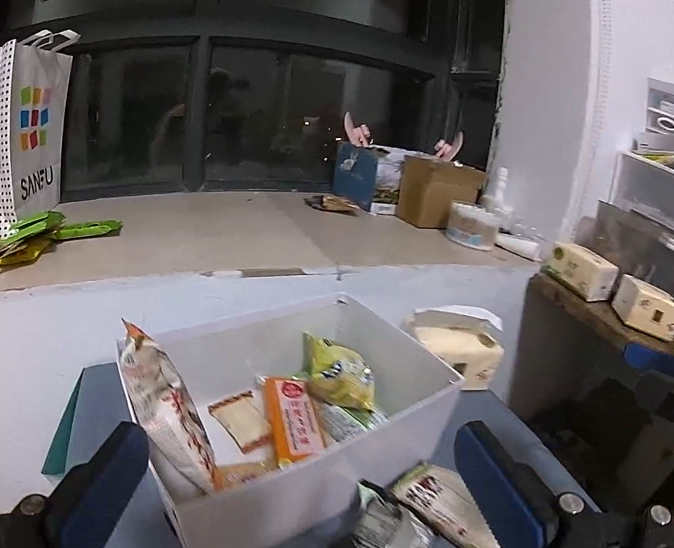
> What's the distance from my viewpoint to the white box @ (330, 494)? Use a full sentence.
The white box @ (330, 494) lies at roughly 26.7 cm from the camera.
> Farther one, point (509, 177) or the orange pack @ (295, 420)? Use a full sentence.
In this photo, of point (509, 177) and the orange pack @ (295, 420), the more distant one is point (509, 177).
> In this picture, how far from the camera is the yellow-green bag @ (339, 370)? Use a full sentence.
The depth of the yellow-green bag @ (339, 370) is 38.9 cm.
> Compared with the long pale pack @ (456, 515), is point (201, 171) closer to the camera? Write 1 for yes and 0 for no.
0
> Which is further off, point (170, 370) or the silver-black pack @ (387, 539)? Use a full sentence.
Of point (170, 370) and the silver-black pack @ (387, 539), the one with the larger depth is point (170, 370).
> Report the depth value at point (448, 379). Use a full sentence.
The estimated depth of point (448, 379) from the camera is 35.3 cm.
